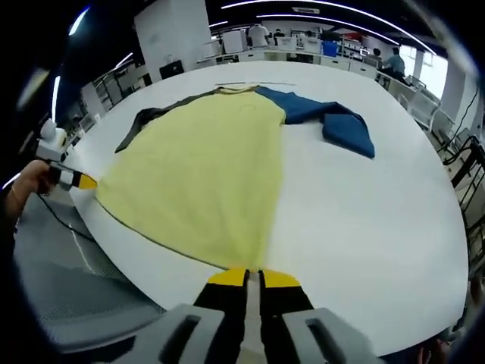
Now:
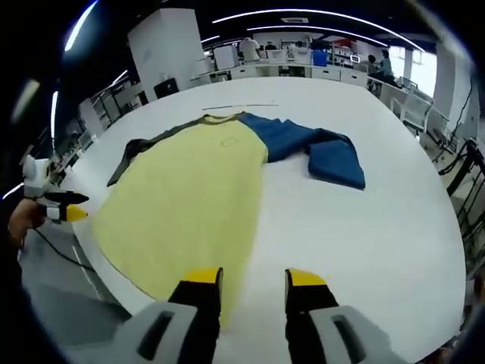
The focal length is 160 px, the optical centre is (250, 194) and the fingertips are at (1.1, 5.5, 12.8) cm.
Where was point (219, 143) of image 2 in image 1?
[236, 109]
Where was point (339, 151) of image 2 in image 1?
[351, 123]
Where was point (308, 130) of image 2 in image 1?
[322, 103]
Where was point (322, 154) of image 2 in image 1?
[335, 123]
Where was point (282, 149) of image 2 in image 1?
[299, 114]
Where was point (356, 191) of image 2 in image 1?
[366, 159]
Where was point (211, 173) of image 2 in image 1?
[230, 133]
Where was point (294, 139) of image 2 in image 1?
[310, 108]
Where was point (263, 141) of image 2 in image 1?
[281, 107]
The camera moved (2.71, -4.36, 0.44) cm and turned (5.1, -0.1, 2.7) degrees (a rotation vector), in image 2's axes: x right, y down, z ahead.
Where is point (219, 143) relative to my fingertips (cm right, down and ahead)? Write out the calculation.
Same point in image 1: (236, 109)
Lens distortion: too large to triangulate
Depth ~ 30.8 cm
Right of the camera ~ -6.3 cm
Down from the camera ~ -10.4 cm
Offset = (right, down, depth) - fingertips = (-6.3, -10.4, 30.8) - (1.1, 5.5, 12.8) = (-7.4, -15.9, 18.0) cm
Between the fingers? no
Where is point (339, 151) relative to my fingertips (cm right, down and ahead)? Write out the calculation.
Same point in image 1: (351, 123)
Lens distortion: too large to triangulate
Depth ~ 22.9 cm
Right of the camera ~ 14.7 cm
Down from the camera ~ -7.2 cm
Offset = (right, down, depth) - fingertips = (14.7, -7.2, 22.9) - (1.1, 5.5, 12.8) = (13.6, -12.7, 10.1) cm
Between the fingers? no
